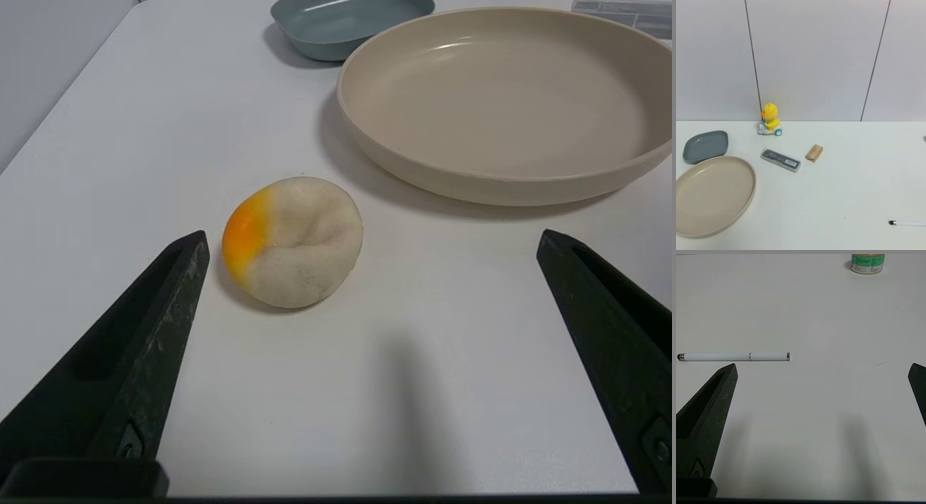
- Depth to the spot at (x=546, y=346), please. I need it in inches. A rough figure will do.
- About 8 inches from the camera.
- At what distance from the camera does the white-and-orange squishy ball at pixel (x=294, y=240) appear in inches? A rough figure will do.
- Roughly 9 inches.
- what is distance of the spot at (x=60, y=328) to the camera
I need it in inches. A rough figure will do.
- Roughly 9 inches from the viewpoint.
